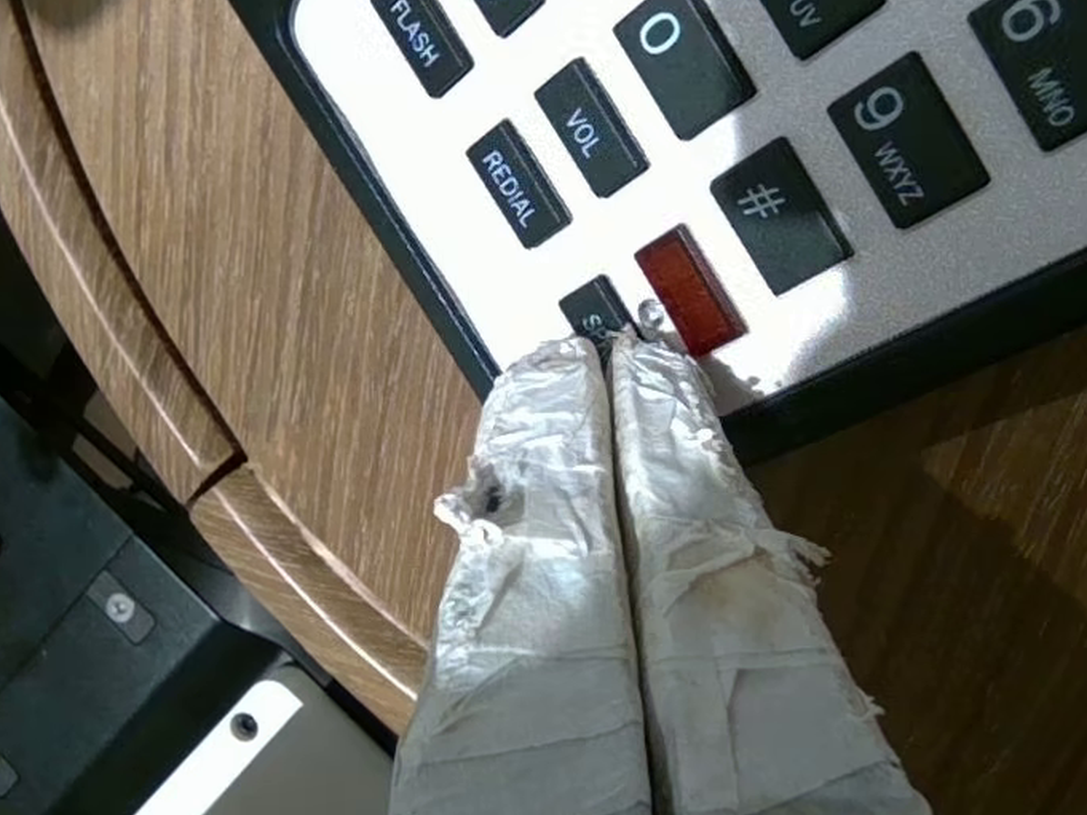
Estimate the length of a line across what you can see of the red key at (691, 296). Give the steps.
Actual size: about 1.5 cm
Endpoints: (657, 237), (722, 347)
Size in the image = sqrt((722 - 657)^2 + (347 - 237)^2) = 128 px
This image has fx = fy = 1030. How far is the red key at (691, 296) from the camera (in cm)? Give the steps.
Depth = focal length * actual size / size in the image = 1030 * 1.5 / 128 = 12.1 cm
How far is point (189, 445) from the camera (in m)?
0.209
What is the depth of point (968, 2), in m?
0.095
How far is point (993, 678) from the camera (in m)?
0.160
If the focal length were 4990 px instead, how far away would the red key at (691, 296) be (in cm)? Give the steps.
Depth = focal length * actual size / size in the image = 4990 * 1.5 / 128 = 58.5 cm
